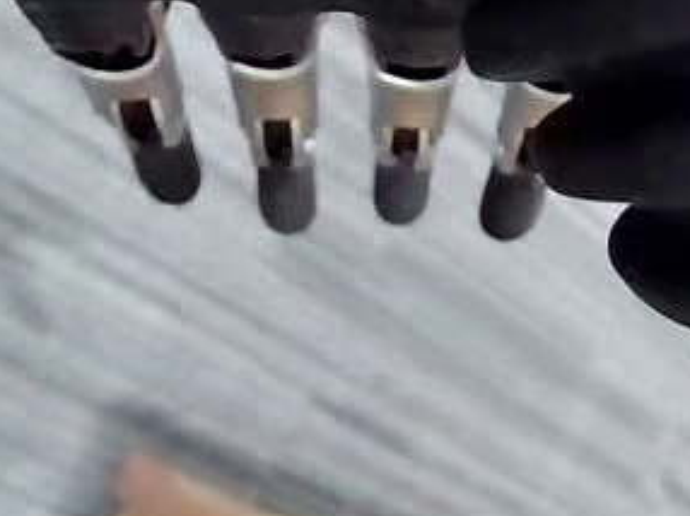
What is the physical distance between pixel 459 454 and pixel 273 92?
0.602 m

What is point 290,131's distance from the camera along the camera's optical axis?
0.158 m

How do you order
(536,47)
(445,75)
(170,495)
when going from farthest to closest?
(170,495), (445,75), (536,47)

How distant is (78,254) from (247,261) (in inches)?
5.25

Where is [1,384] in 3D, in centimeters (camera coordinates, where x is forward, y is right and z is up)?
(52.3, -24.9, -9.3)

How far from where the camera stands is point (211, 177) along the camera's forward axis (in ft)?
2.001

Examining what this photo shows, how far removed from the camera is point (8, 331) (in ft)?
1.737

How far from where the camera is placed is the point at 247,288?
61.4 centimetres

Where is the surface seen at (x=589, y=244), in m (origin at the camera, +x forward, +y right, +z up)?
(0.785, 0.263, 0.012)

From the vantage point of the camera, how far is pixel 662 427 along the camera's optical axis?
809 mm

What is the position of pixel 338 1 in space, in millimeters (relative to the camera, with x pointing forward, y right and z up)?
(94, -1, 31)

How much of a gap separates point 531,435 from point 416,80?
659 mm

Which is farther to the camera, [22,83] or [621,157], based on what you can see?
[22,83]

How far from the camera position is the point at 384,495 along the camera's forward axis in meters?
0.651

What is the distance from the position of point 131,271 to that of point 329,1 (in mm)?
507

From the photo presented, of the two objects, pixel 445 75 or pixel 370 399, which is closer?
pixel 445 75

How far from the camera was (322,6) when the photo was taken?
96 millimetres

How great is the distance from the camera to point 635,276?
2.89 inches

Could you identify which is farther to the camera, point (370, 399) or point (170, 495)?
point (370, 399)

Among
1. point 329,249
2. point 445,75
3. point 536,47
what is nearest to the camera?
point 536,47

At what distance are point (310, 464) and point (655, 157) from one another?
0.599 m

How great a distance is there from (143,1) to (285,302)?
1.735ft

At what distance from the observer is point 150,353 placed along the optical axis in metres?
0.573
